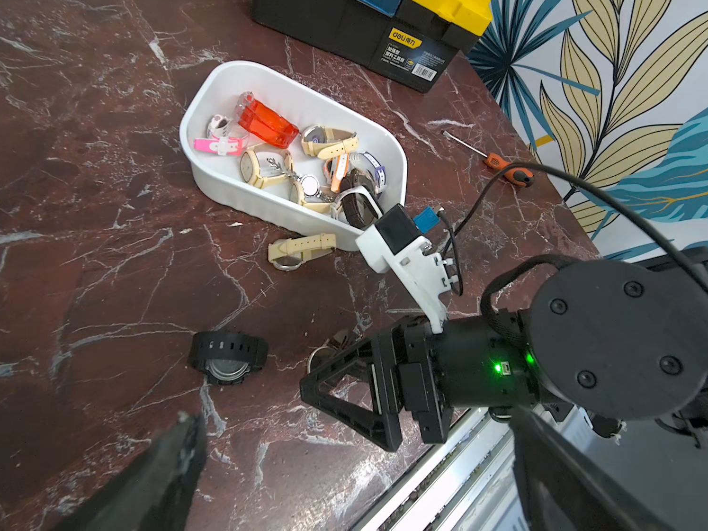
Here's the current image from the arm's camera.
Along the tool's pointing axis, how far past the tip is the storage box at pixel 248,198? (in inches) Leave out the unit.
9.7

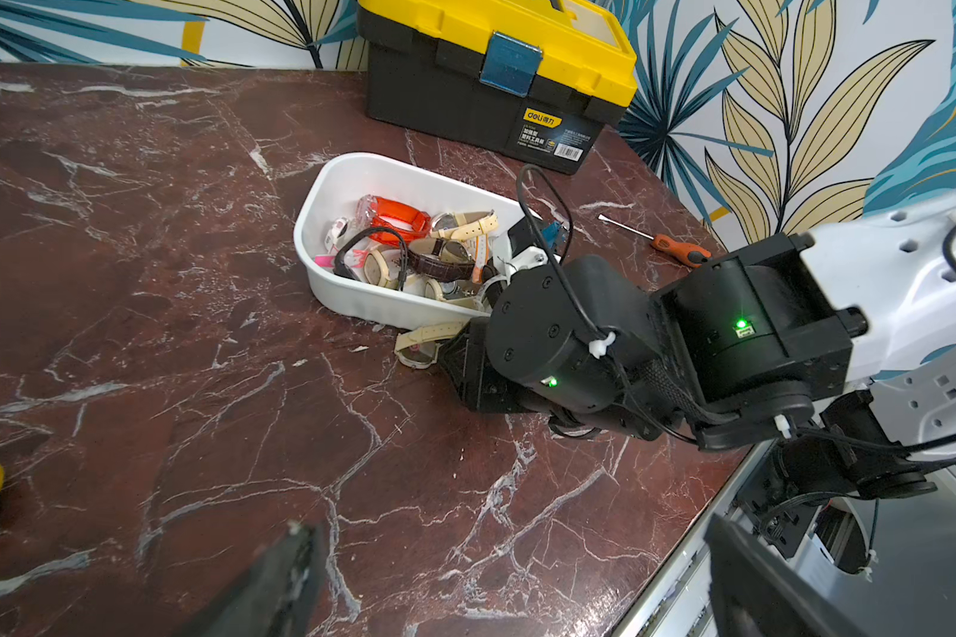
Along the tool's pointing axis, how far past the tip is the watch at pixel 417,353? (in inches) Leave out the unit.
10.4

